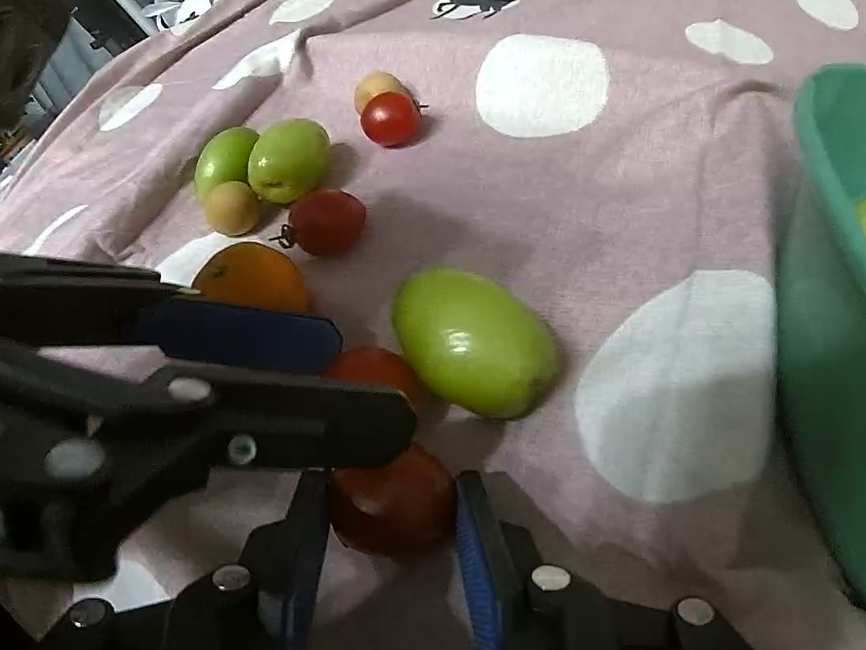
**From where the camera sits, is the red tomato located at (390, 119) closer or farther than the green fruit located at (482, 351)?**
farther

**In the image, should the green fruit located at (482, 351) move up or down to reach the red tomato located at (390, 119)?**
up

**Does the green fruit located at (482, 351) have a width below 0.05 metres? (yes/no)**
yes

